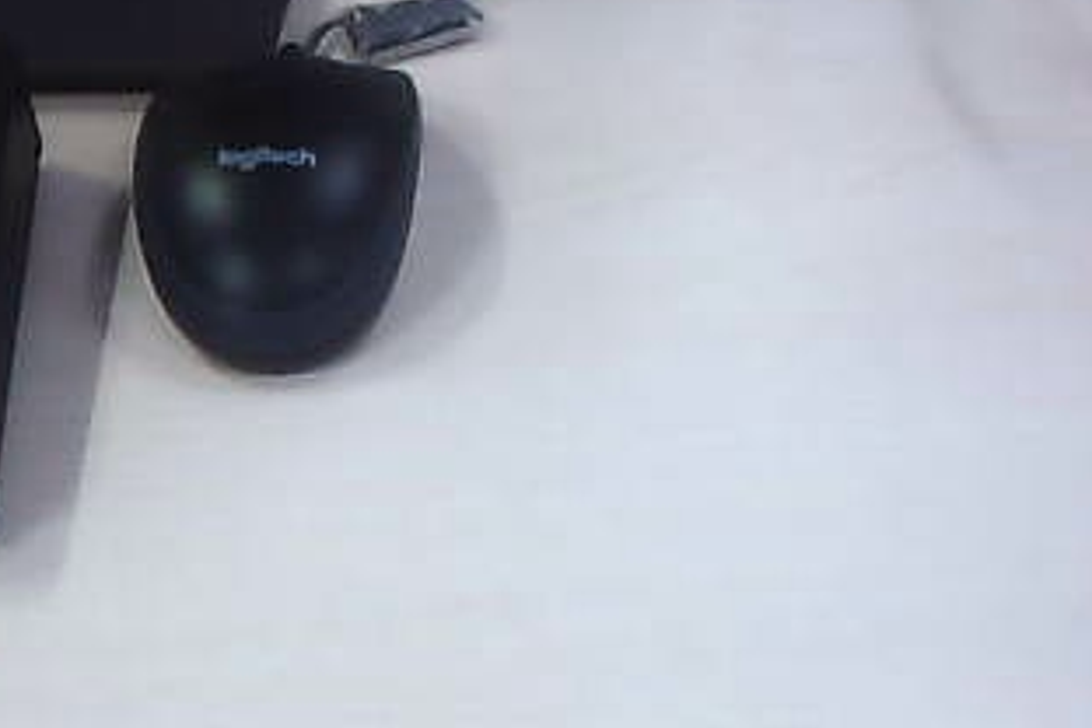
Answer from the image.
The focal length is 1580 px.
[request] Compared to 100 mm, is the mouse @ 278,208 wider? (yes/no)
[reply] no
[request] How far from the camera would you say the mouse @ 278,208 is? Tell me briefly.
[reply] The distance between the lens and the mouse @ 278,208 is 31.3 cm.
